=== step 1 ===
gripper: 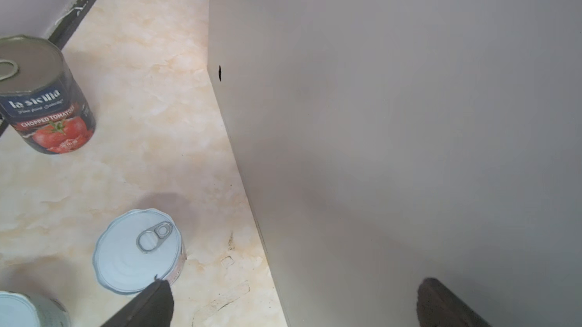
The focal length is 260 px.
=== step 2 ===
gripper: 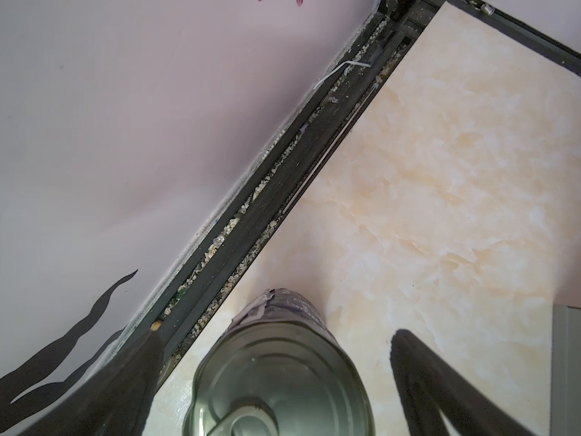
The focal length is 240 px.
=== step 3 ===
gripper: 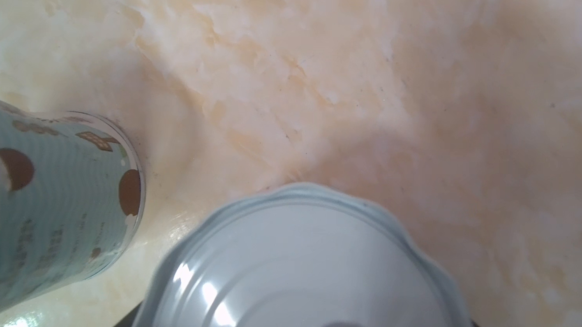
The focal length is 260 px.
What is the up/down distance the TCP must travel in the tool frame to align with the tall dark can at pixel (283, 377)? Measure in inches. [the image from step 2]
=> down 0.5 inches
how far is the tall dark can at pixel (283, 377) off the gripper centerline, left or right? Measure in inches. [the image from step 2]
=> right 0.2 inches
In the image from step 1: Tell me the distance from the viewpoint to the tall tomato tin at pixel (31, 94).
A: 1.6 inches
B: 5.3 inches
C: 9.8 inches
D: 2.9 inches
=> C
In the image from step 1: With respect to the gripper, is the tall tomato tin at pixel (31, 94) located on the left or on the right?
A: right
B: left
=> B
